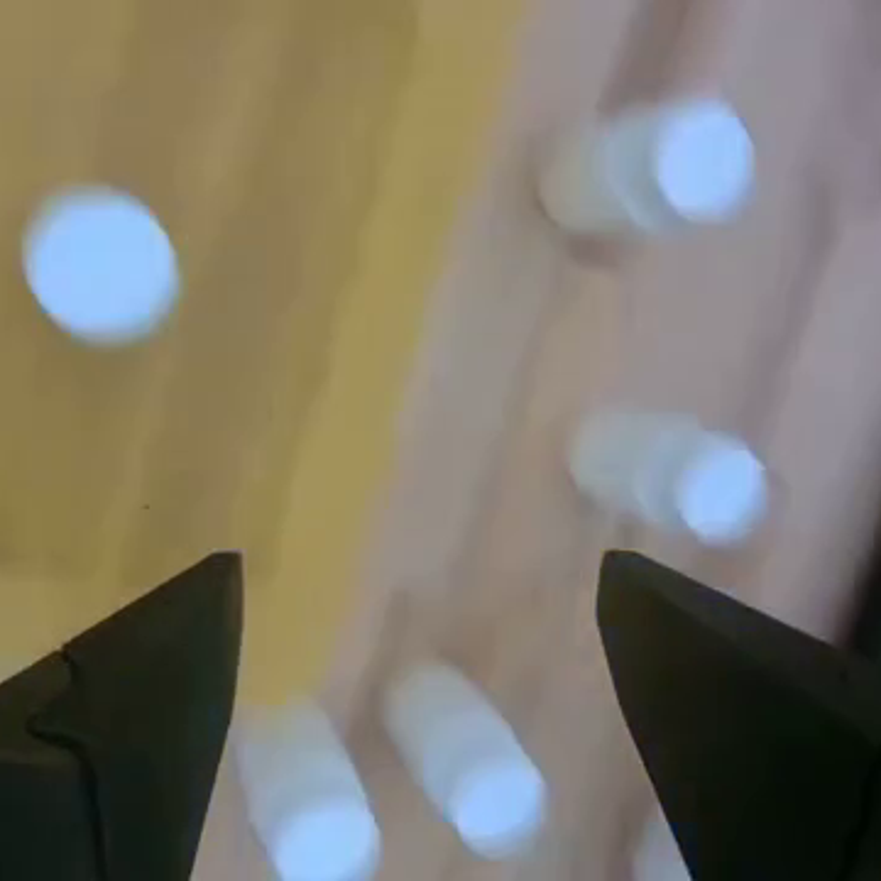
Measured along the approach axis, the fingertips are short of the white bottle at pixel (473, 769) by 4.8 inches.
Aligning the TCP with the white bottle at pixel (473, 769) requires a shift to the right.
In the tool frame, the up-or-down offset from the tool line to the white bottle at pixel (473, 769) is 5.7 inches down.
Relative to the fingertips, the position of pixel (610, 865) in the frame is lower.
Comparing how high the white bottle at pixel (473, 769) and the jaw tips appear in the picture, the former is lower.
